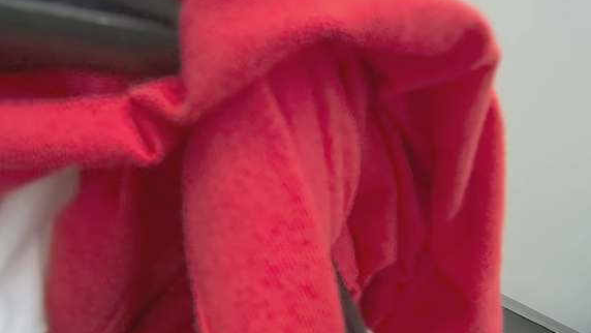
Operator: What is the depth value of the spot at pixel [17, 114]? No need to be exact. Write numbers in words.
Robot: seven centimetres
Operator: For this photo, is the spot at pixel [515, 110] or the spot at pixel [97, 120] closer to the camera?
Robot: the spot at pixel [97, 120]
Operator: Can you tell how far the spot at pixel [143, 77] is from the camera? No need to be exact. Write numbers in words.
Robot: seven centimetres
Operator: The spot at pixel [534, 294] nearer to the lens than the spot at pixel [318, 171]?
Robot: no
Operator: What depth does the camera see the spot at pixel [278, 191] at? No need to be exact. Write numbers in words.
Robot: seven centimetres
